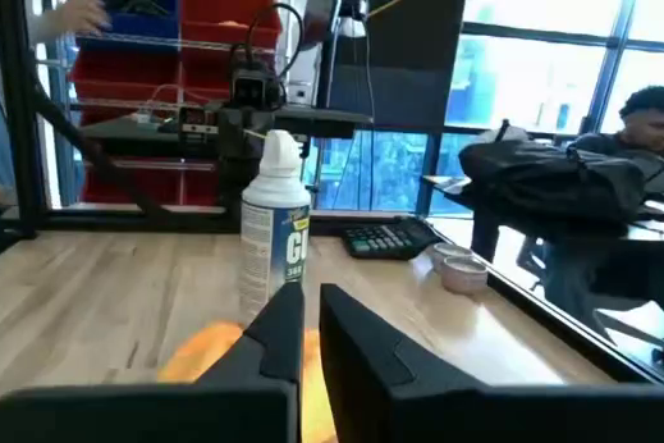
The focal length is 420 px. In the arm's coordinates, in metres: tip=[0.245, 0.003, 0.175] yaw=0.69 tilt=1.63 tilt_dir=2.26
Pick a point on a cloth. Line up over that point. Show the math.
Cloth: pixel (205, 348)
Spot straight below the gripper: below the image
Offset right in the image ~ -0.063 m
Offset up in the image ~ 0.217 m
Image right, in the arm's axes = (cos(yaw), sin(yaw)) = (cos(0.69), sin(0.69)) = (0.771, 0.637)
Image up, in the arm's axes = (-sin(yaw), cos(yaw)) = (-0.637, 0.771)
Move = offset right * image right + offset up * image up = -0.063 * (0.771, 0.637) + 0.217 * (-0.637, 0.771) = (-0.187, 0.127) m
New position = tip + move = (0.245, 0.003) + (-0.187, 0.127) = (0.058, 0.130) m
Length of the move = sqrt((-0.187)**2 + 0.127**2) = 0.226 m
Lined up to begin with (within 0.02 m)? 0.226 >= 0.02, so no
